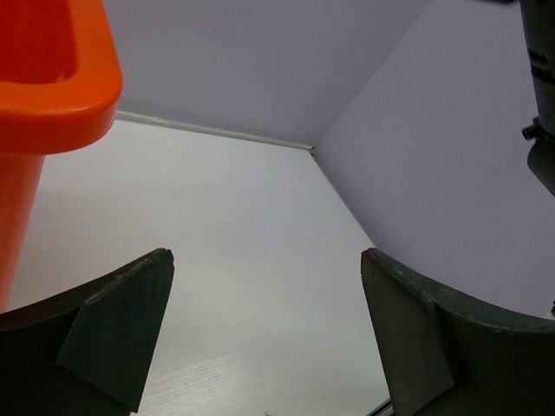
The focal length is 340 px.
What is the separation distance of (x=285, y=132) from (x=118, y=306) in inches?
38.64

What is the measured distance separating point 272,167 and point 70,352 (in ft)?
2.79

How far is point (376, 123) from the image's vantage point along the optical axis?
0.99 m

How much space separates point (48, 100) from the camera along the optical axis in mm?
116

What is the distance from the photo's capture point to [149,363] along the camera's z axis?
0.391 ft

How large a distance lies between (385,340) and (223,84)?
2.568 feet

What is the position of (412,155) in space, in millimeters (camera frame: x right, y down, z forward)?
(357, -155, 910)

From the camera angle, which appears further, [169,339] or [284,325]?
[284,325]

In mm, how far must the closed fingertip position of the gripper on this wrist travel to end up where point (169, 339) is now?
386

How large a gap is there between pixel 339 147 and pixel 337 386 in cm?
72.6

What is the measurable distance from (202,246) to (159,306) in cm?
48.4

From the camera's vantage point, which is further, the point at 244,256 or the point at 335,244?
the point at 335,244

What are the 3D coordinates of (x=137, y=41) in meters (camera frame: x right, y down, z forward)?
(-0.268, -0.323, 0.632)

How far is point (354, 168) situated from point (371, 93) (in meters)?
0.23

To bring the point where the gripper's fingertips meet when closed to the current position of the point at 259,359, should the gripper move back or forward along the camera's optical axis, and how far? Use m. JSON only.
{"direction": "forward", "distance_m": 0.374}

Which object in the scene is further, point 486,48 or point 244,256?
point 486,48

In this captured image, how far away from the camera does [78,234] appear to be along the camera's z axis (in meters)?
0.49

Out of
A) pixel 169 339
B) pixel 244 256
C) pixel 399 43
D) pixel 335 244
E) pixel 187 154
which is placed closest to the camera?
pixel 169 339

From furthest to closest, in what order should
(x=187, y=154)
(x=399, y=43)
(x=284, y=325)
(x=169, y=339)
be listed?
(x=399, y=43)
(x=187, y=154)
(x=284, y=325)
(x=169, y=339)

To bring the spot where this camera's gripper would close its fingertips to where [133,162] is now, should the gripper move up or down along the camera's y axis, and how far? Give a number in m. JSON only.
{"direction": "up", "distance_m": 0.113}

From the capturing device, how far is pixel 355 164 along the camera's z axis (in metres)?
1.04

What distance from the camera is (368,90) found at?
3.304ft

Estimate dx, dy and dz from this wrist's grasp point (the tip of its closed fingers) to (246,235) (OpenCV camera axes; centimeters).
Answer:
(-6.1, 2.9, 53.9)

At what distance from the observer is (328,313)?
669mm

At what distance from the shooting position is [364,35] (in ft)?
2.83

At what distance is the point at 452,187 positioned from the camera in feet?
2.75

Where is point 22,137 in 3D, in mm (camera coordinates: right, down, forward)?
(-87, -25, 113)
